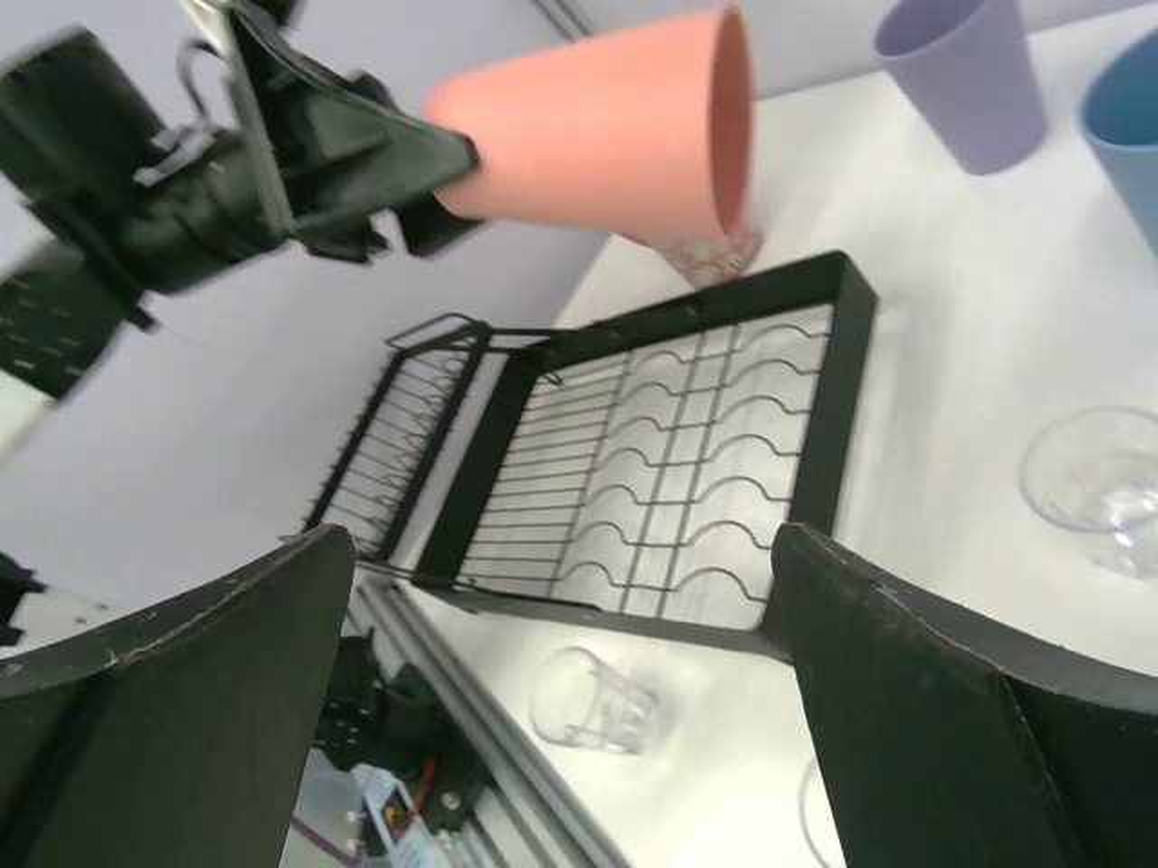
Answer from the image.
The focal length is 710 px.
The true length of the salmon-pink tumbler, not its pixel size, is 12 cm.
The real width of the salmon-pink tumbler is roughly 7 cm.
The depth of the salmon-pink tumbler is 26 cm.
